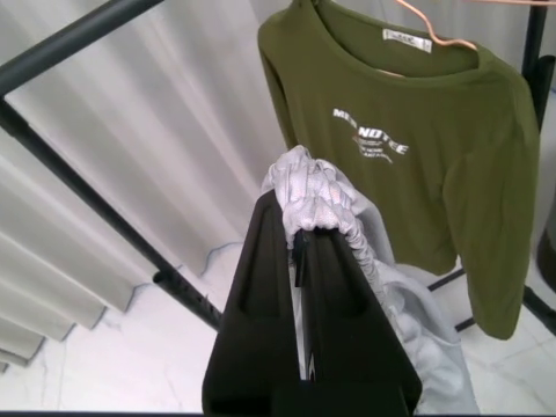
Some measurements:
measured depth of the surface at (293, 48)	529 millimeters
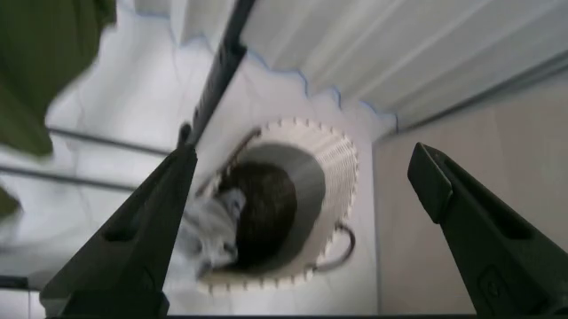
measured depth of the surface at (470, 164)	1030 millimeters
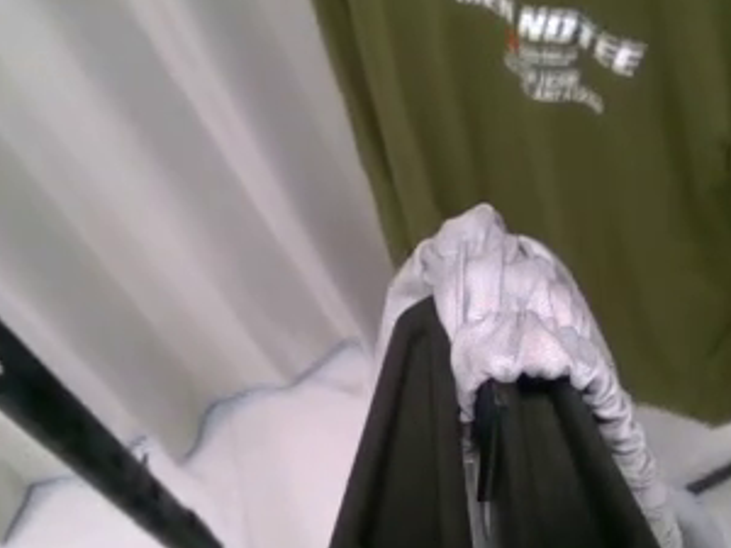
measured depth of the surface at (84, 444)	584 millimeters
